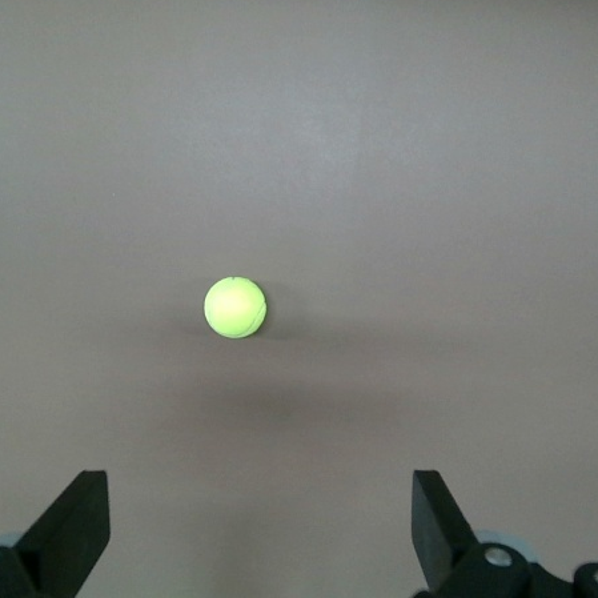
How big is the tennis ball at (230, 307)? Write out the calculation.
Actual size: about 6.4 cm
Edge pixels: (204, 307), (265, 307)
Size in the image = 265 - 204 = 61 px
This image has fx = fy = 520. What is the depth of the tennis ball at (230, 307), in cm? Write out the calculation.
Distance = focal length * actual size / size in the image = 520 * 6.4 / 61 = 54.6 cm
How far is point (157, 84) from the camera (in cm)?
55.5
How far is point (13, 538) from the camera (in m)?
0.625
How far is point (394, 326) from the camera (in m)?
0.580
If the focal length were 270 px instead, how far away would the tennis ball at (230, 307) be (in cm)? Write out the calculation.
Distance = focal length * actual size / size in the image = 270 * 6.4 / 61 = 28.3 cm
